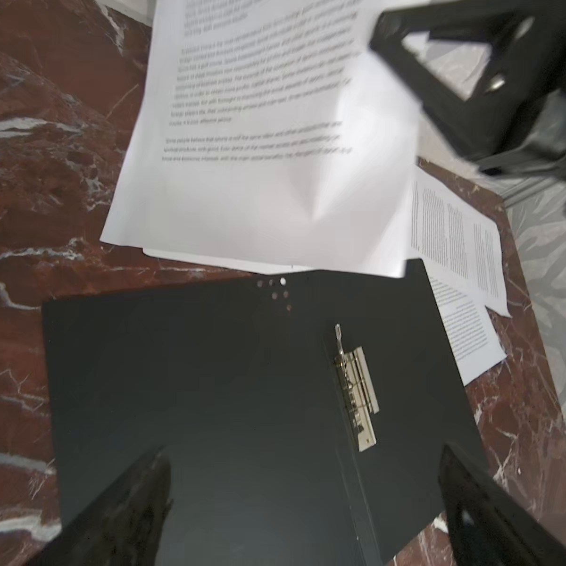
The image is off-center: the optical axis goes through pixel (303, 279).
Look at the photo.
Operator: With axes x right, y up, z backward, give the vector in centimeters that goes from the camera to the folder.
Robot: -1.3, -10.2, -33.9
